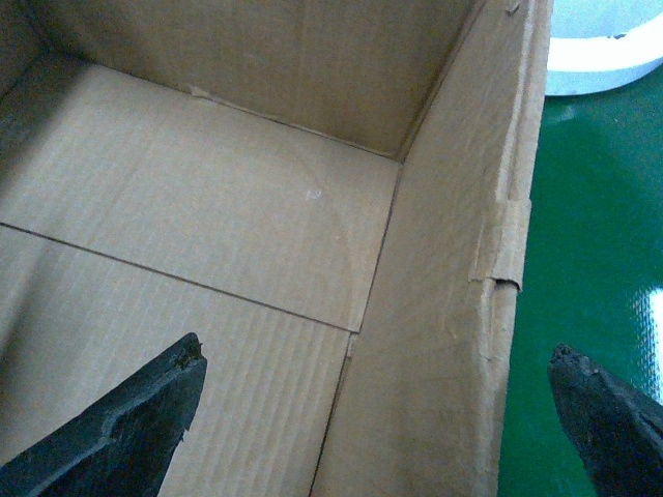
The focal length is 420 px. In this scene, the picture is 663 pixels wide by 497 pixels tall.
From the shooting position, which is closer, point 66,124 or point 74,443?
point 74,443

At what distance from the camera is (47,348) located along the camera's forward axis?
248mm

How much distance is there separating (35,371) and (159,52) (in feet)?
0.749

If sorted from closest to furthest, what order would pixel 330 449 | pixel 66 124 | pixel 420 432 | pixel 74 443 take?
pixel 74 443 < pixel 420 432 < pixel 330 449 < pixel 66 124

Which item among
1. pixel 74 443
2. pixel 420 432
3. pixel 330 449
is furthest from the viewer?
pixel 330 449

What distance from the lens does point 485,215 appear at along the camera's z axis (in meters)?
0.120

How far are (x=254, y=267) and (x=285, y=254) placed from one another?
24mm

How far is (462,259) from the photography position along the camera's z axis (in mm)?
126

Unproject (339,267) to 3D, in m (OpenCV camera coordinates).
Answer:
(0.001, 0.008, 0.297)

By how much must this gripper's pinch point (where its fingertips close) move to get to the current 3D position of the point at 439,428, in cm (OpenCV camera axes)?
(1.8, 2.2, 0.7)

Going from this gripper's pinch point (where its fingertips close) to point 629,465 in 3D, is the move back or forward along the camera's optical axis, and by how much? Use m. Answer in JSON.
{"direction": "back", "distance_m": 0.024}

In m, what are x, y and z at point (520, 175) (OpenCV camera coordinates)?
(0.052, -0.023, 0.118)

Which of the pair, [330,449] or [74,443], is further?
[330,449]

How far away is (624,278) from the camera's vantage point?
0.347 metres

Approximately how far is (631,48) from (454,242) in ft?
1.321

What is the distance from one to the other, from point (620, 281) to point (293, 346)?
27.7cm

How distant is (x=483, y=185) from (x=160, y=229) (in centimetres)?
22.9

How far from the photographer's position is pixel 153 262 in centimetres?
27.6

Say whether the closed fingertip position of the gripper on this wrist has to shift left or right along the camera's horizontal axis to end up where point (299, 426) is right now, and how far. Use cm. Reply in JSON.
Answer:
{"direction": "left", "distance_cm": 3.2}

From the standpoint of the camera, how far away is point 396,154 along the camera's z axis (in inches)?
13.08

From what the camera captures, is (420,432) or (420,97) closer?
(420,432)

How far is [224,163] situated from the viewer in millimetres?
314

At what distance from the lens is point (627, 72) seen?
0.401 metres

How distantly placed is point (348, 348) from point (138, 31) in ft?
0.861

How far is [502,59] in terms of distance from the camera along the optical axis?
0.156 meters

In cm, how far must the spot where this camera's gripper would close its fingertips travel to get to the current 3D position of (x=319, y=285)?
18.9

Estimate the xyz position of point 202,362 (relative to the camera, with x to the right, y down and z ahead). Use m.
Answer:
(-0.033, 0.026, 0.103)
